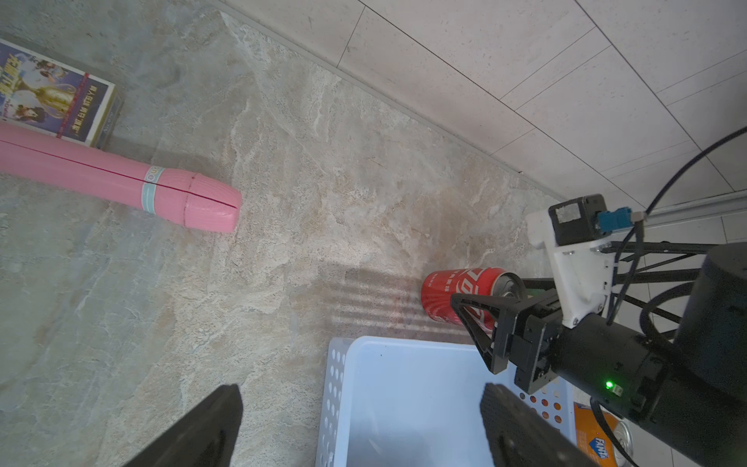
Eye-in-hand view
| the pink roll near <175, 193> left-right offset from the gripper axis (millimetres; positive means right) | -148 |
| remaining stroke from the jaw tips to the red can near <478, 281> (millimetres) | 163 |
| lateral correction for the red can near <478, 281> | right |
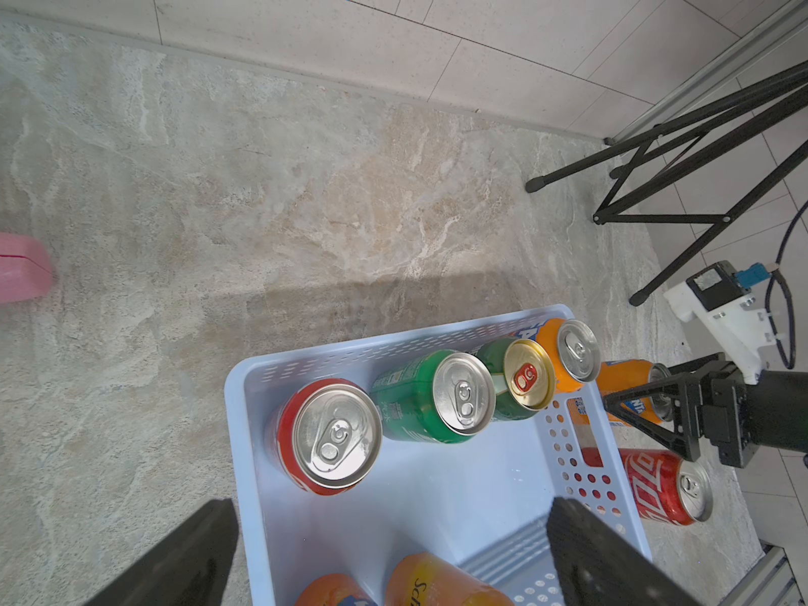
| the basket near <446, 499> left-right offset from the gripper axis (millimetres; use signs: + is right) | 51 |
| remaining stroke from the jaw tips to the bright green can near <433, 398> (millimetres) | 115 |
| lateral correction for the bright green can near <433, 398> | right |
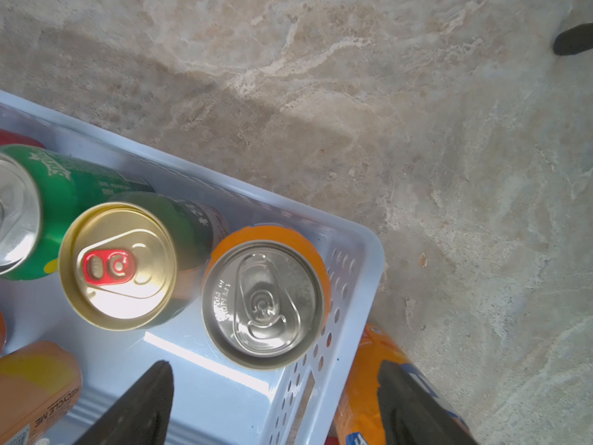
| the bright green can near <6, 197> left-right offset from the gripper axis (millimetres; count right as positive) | -125 |
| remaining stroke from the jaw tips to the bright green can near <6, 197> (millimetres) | 52 |
